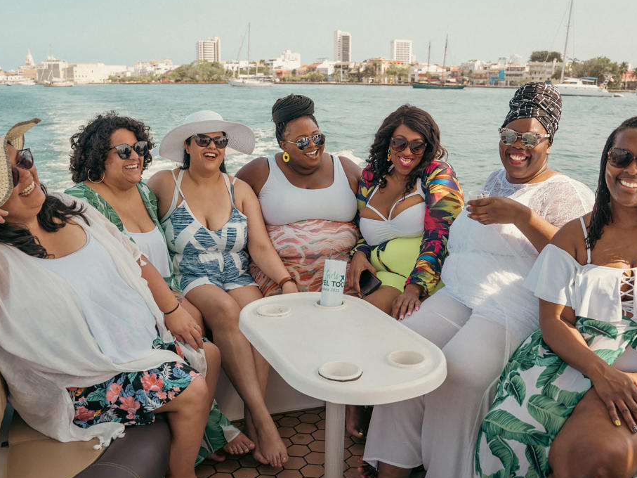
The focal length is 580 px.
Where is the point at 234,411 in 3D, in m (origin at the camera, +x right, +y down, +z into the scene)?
(-0.36, 0.75, 2.49)

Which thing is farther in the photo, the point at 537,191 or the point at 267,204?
the point at 267,204

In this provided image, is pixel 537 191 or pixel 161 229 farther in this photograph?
pixel 161 229

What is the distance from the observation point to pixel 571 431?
1.44 meters

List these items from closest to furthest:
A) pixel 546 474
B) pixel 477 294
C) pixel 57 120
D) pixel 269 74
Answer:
pixel 546 474, pixel 477 294, pixel 57 120, pixel 269 74

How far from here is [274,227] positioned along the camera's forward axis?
2766mm

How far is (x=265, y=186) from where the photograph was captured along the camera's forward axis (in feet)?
9.07

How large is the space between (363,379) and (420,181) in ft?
4.16

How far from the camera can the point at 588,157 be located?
15317 millimetres

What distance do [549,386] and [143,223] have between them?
167 centimetres

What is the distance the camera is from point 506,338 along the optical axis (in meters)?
1.87

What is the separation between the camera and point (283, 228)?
273 centimetres

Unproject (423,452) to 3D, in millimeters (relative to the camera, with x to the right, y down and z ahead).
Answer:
(350, 708, 1889)

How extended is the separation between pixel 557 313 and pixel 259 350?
88cm

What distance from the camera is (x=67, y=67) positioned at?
5546 centimetres

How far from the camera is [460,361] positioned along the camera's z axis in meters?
1.81

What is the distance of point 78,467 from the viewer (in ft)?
4.91

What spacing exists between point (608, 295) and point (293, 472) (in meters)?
1.29

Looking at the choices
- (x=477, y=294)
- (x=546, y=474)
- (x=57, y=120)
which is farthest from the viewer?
(x=57, y=120)

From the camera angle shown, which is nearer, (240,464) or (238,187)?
(240,464)

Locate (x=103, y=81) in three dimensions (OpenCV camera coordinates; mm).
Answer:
(-21850, -15972, 59711)

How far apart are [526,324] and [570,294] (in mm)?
322

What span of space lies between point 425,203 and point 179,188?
1.08m
